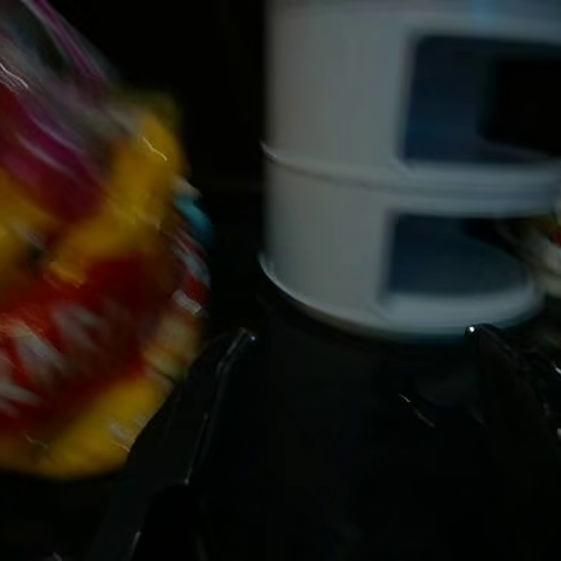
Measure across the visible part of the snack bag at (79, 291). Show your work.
True size ≈ 19.7 cm
Endpoints: (79, 37), (79, 476)
Apparent size = 476 - 37 = 439 px
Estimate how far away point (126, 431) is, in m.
0.217
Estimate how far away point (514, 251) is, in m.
0.467
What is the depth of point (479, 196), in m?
0.307
